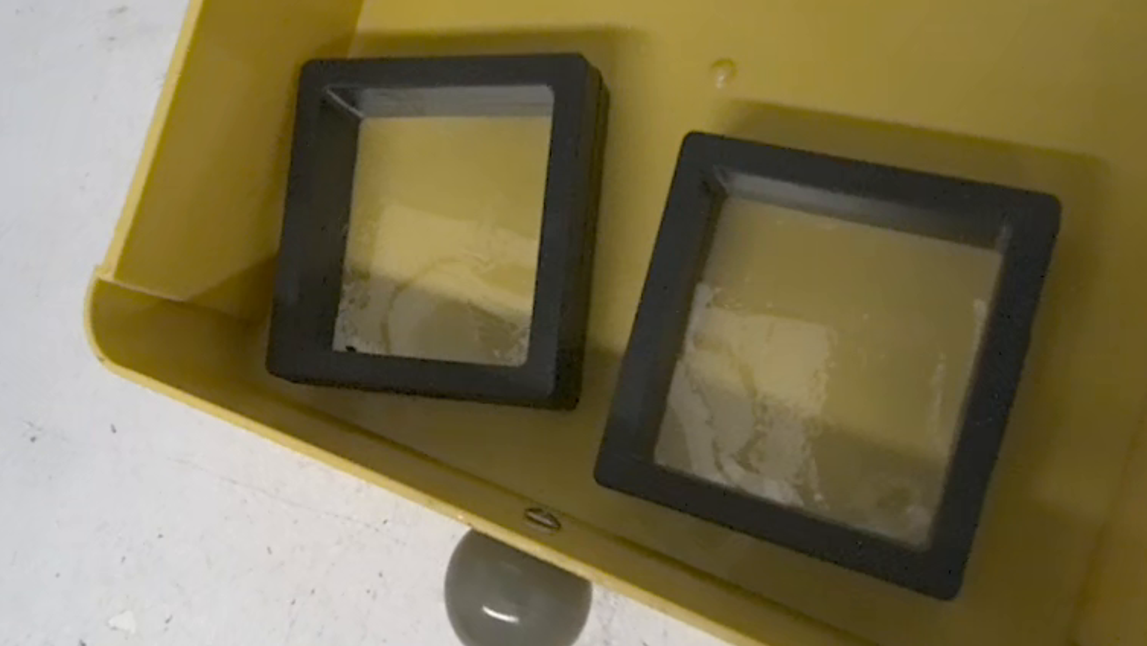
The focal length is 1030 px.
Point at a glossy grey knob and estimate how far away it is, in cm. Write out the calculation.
Pixel: (520, 602)
Opposite edges: (444, 580), (575, 639)
Apparent size = sqrt((575 - 444)**2 + (639 - 580)**2) = 144 px
Actual size ~ 2.7 cm
Distance from the camera = focal length * actual size / apparent size = 1030 * 2.7 / 144 = 19.3 cm
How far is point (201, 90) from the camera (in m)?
0.218
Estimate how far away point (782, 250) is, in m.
0.215
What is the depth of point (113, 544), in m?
0.271
